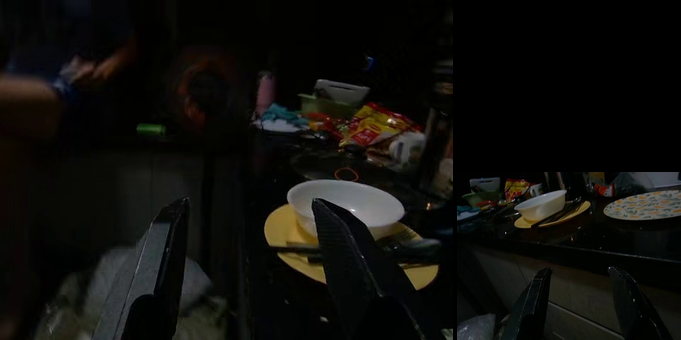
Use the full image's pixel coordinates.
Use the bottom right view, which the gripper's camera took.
Could you check which is nearer to the camera, pixel 544,272 or the bowl at pixel 542,204? Pixel 544,272 sits closer.
Could you check which is nearer to the camera, pixel 480,295 or pixel 584,306? Pixel 584,306 sits closer.
Could you check which is nearer to the camera, pixel 660,295 or pixel 637,314? Pixel 637,314 sits closer.
Please tell me the depth of pixel 602,328 as seen from the camera. In centimeters, please. Round it. The depth is 35 cm.
distance pixel 480,295 and the bowl at pixel 542,204
In centimeters, please. Round it. Roughly 74 cm in a straight line.
What's the range from the camera to pixel 605,211 (centimeters)? Round it. Roughly 32 cm from the viewpoint.
